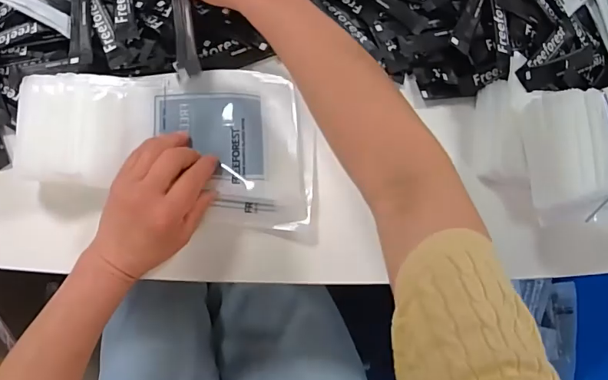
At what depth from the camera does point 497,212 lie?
478 millimetres

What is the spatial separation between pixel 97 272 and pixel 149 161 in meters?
0.103

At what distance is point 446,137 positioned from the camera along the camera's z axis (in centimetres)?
49.7

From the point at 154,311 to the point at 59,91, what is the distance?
0.826 ft

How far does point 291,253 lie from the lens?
1.416 feet

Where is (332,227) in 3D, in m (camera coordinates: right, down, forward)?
(0.028, 0.034, 0.448)

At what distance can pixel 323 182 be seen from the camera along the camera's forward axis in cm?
45.3

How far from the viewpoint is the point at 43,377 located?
11.77 inches

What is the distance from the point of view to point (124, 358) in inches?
18.84

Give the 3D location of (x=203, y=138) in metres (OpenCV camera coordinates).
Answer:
(-0.089, -0.047, 0.416)

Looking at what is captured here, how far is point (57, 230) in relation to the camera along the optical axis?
0.406 m

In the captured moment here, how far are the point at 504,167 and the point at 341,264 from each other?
7.56 inches

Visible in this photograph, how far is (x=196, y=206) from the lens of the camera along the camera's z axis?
1.262 ft

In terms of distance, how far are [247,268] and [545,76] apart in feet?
1.219

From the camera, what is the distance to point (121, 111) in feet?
1.327

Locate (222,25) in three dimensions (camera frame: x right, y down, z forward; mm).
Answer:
(-76, -169, 462)
